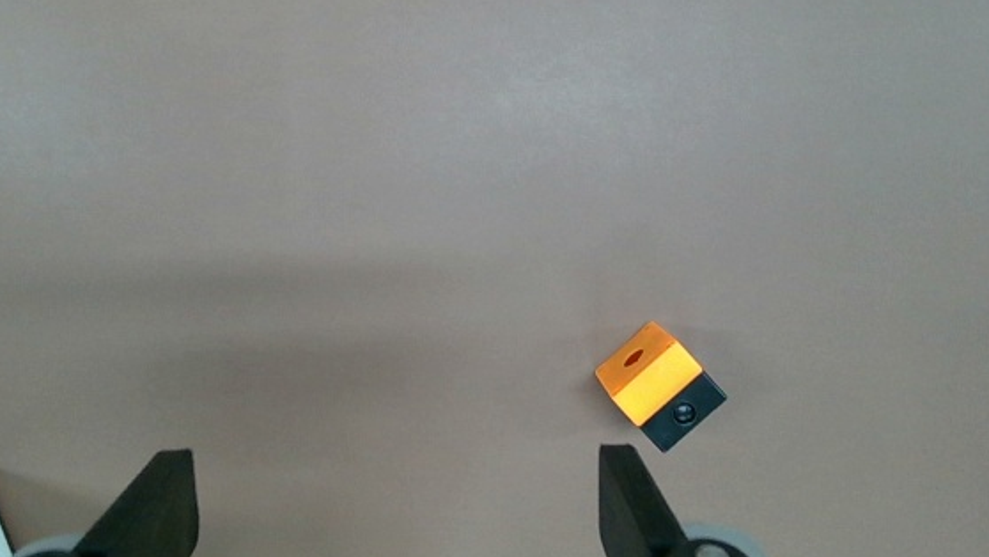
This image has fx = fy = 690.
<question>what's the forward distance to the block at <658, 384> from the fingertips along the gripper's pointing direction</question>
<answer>0.379 meters</answer>
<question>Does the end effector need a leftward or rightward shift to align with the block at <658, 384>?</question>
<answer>Right</answer>
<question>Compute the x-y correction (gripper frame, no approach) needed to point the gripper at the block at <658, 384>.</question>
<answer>Right 0.189 meters, down 0.128 meters</answer>
